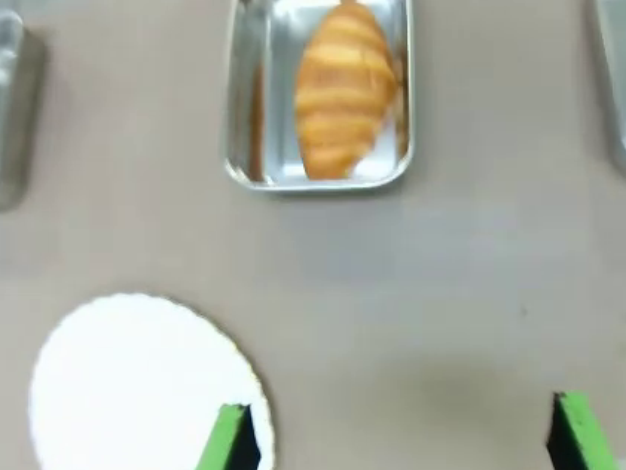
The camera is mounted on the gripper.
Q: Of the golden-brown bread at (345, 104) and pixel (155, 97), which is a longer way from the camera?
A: pixel (155, 97)
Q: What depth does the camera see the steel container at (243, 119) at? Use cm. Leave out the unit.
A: 38
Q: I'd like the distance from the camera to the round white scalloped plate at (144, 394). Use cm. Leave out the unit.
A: 39
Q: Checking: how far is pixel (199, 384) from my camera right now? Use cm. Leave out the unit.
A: 38
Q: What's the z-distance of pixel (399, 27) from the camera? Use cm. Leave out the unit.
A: 39
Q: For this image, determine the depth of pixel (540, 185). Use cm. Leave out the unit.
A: 36
